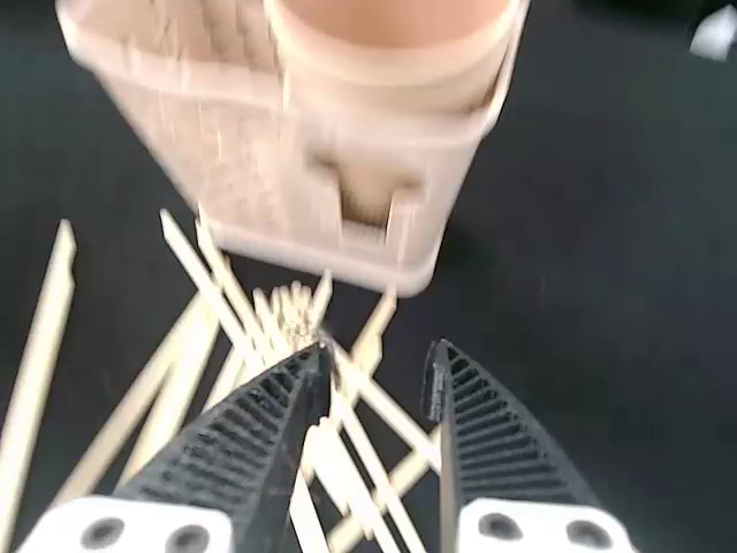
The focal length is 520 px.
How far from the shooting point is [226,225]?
1.003 ft

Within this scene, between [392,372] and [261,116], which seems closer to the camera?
[261,116]

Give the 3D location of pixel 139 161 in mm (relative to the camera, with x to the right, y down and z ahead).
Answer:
(-138, -67, 327)

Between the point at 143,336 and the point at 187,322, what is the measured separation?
0.082 ft

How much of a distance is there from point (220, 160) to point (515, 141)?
0.190m

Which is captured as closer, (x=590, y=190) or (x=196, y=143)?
(x=196, y=143)

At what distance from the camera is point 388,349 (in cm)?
29.0

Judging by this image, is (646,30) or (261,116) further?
(646,30)

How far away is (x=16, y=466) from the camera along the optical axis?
0.905 ft

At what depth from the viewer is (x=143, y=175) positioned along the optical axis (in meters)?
0.323

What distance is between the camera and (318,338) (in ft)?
0.959

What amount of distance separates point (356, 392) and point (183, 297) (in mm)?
112

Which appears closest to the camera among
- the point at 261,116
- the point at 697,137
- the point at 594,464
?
the point at 261,116

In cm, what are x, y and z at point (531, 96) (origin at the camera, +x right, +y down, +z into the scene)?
(10.8, -11.1, 33.6)

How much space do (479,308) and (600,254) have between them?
78 millimetres

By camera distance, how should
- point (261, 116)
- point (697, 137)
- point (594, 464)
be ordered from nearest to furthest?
point (261, 116) → point (594, 464) → point (697, 137)

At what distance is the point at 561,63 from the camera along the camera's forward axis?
34.2 centimetres

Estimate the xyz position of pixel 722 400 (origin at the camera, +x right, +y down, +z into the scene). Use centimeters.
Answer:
(19.2, 7.0, 27.8)

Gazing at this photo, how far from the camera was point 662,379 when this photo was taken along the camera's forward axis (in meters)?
0.282

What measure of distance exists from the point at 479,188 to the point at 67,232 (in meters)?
0.248

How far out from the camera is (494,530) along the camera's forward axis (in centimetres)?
7.6

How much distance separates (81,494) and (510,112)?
0.329 m

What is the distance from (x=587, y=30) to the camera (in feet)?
1.147
